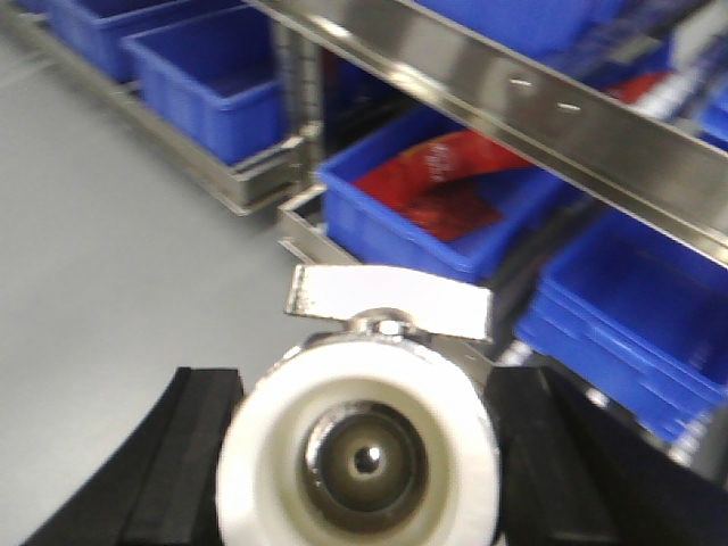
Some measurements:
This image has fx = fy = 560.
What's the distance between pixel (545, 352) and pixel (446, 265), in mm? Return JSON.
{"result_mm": 294}
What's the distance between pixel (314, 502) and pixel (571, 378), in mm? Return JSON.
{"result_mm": 1030}
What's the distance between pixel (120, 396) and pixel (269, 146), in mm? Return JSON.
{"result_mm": 664}
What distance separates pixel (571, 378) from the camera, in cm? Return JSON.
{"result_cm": 105}
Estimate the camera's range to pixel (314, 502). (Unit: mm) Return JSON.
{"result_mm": 113}
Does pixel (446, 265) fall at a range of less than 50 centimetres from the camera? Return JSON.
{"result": false}
